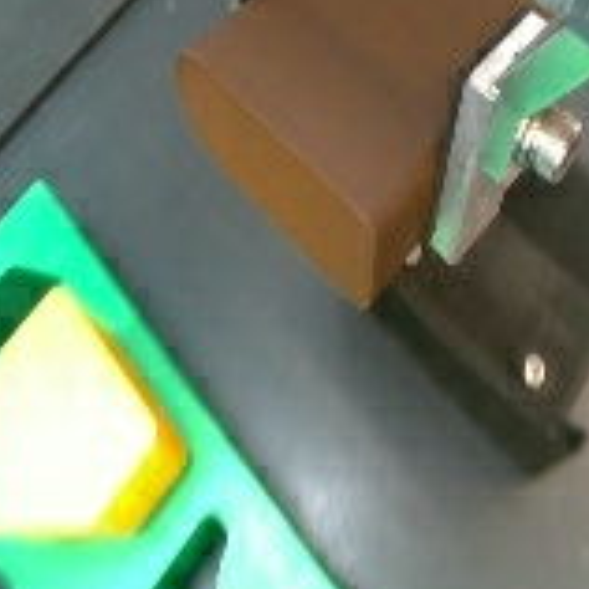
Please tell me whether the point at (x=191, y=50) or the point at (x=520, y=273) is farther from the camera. As for the point at (x=191, y=50) and the point at (x=520, y=273), the farther away is the point at (x=520, y=273).
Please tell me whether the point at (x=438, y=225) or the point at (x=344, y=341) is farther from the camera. As for the point at (x=438, y=225) and the point at (x=344, y=341), the farther away is the point at (x=344, y=341).
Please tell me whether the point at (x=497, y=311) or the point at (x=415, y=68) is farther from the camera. As for the point at (x=497, y=311) and the point at (x=415, y=68), the farther away is the point at (x=497, y=311).
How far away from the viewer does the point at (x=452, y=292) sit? The estimated depth of the point at (x=452, y=292) from the camera is 303 millimeters.
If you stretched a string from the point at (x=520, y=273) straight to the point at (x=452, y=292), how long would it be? The distance from the point at (x=520, y=273) to the point at (x=452, y=292) is 36 millimeters.
